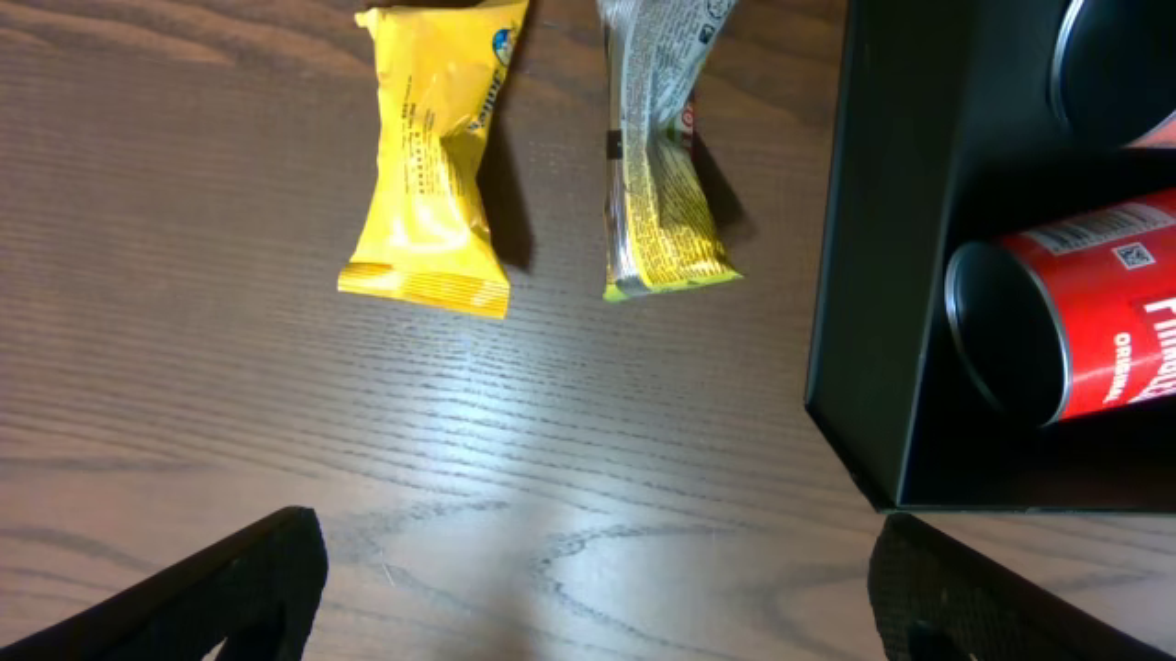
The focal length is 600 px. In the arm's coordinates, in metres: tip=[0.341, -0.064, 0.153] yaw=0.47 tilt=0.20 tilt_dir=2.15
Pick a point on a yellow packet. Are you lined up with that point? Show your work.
Yellow packet: pixel (423, 263)
Spot straight below the gripper: (600, 311)
Gap right in the image ≈ -0.065 m
Gap up in the image ≈ 0.025 m
Image right, in the arm's axes = (cos(yaw), sin(yaw)) = (cos(0.47), sin(0.47)) = (0.892, 0.453)
Image up, in the arm's axes = (-sin(yaw), cos(yaw)) = (-0.453, 0.892)
Move = gap right * image right + gap up * image up = -0.065 * (0.892, 0.453) + 0.025 * (-0.453, 0.892) = (-0.069, -0.007) m
Goal = tip + move = (0.341, -0.064) + (-0.069, -0.007) = (0.272, -0.071) m
Length of the move = sqrt((-0.069)^2 + (-0.007)^2) = 0.069 m
Lined up (within 0.02 m)? 0.069 >= 0.02, so no
